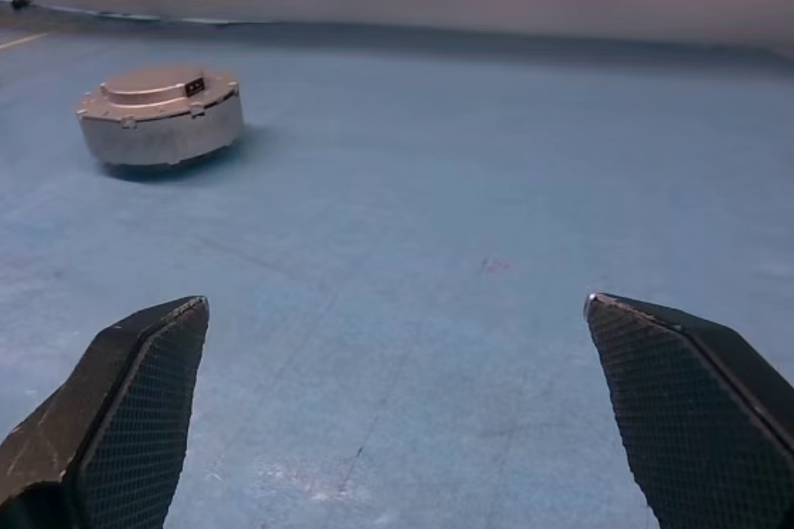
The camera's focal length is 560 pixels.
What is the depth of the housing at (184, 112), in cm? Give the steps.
True size ≈ 9.3 cm
Opposite edges: (81, 128), (241, 104)
Size in pixels = sqrt((241 - 81)^2 + (128 - 104)^2) = 162 px
Distance = focal length * true size / size in pixels = 560 * 9.3 / 162 = 32.1 cm
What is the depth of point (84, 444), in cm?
6.2
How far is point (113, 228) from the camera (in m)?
0.278
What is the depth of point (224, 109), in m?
0.331
